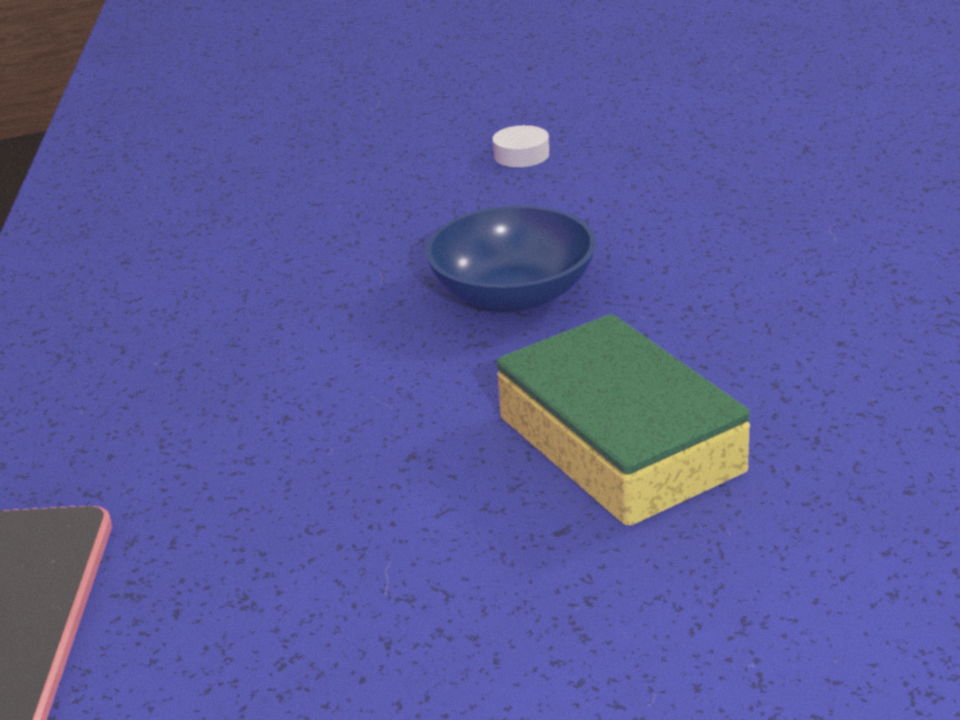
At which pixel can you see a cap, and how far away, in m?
(521, 146), 0.910 m

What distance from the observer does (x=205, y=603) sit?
1.944 feet

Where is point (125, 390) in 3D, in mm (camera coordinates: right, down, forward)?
(-177, 15, 730)

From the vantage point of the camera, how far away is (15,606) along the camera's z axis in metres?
0.587

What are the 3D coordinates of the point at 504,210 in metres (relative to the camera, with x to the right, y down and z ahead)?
(0.014, -0.082, 0.807)

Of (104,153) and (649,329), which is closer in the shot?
(649,329)

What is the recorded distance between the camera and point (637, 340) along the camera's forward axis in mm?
673

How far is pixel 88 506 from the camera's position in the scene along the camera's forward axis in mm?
639

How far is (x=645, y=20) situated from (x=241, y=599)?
0.670m

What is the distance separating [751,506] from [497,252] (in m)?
0.246

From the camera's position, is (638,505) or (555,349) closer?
(638,505)

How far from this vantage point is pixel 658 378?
2.119 ft

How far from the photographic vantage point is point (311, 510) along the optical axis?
63.9 cm

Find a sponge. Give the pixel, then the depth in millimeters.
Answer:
[623, 417], 623 millimeters

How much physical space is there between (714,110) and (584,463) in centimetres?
41.4

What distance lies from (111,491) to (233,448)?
59 mm

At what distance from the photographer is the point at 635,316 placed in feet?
2.477

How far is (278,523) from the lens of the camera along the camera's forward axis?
2.075ft
